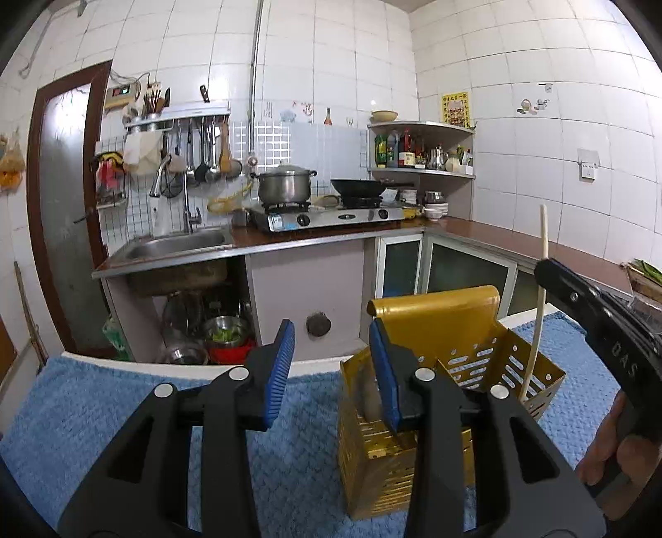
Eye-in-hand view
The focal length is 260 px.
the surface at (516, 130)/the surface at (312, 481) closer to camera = surface at (312, 481)
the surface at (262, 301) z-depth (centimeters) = 103
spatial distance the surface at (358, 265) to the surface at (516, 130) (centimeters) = 133
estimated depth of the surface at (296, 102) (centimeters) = 134
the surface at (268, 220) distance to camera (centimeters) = 98
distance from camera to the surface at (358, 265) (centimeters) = 123
